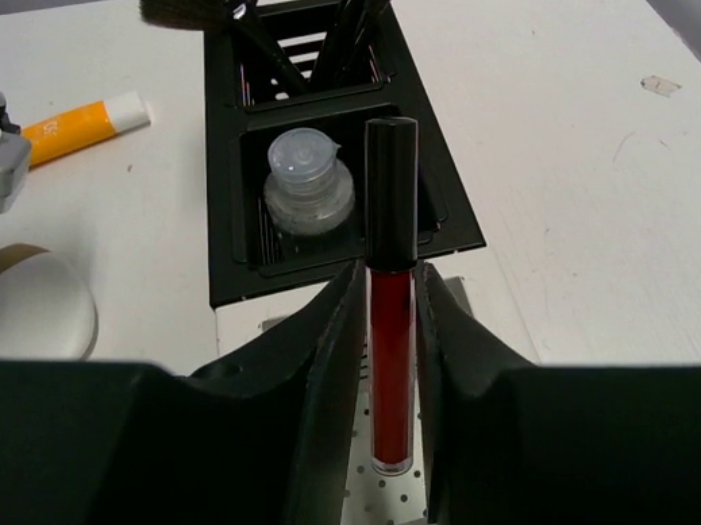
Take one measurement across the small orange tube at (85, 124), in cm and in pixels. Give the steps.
True span ≈ 3.3 cm
Edges: (79, 107), (93, 145)
Span in the image = √((93 - 79)² + (145 - 107)²) = 40 px
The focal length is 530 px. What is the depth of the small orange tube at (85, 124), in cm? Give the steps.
Depth = focal length · true span / span in the image = 530 · 3.3 / 40 = 43.7 cm
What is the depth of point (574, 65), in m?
0.467
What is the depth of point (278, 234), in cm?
23.9
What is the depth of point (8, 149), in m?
0.237
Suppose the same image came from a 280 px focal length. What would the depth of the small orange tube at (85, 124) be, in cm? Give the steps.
Depth = focal length · true span / span in the image = 280 · 3.3 / 40 = 23.1 cm
